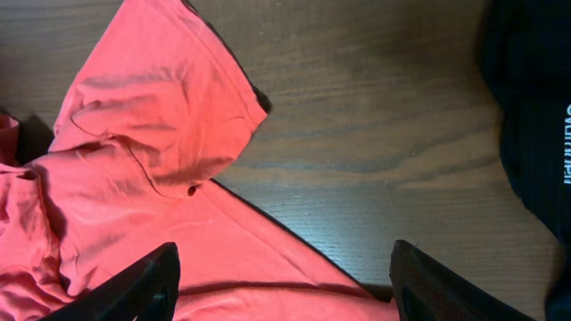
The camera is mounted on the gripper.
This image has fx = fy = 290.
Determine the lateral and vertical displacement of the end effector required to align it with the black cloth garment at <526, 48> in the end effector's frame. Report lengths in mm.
Aligning the claw with the black cloth garment at <526, 48> in the gripper frame takes 162 millimetres right and 59 millimetres up.

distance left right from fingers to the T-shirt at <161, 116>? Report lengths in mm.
119 millimetres left, approximately.

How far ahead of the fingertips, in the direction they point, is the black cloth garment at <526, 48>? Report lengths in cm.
The black cloth garment at <526, 48> is 13.4 centimetres ahead.

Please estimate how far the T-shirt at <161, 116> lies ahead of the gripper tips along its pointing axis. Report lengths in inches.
The T-shirt at <161, 116>: 7.9 inches.

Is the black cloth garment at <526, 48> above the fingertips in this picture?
Yes.

